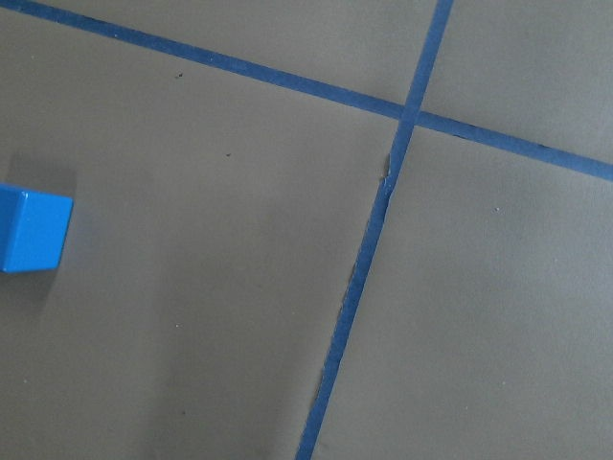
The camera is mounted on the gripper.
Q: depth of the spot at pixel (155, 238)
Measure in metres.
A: approx. 0.307 metres
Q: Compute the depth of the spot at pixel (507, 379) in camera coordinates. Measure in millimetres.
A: approx. 289 millimetres
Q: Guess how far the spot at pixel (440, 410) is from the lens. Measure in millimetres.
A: approx. 291 millimetres
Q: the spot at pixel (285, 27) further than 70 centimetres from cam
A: no
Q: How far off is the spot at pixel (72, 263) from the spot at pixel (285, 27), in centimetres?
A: approx. 22.1 centimetres
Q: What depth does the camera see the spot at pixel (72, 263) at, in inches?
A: approx. 12.2 inches
